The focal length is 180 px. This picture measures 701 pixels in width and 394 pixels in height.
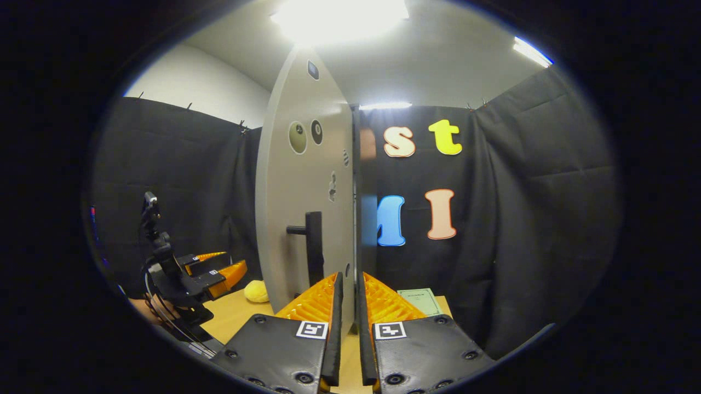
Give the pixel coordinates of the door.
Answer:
(301, 219)

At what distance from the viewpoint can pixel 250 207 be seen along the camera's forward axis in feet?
2.651

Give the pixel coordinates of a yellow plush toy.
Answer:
(256, 291)

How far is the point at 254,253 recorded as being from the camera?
80.1cm

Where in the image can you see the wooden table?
(235, 314)

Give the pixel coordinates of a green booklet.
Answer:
(419, 300)
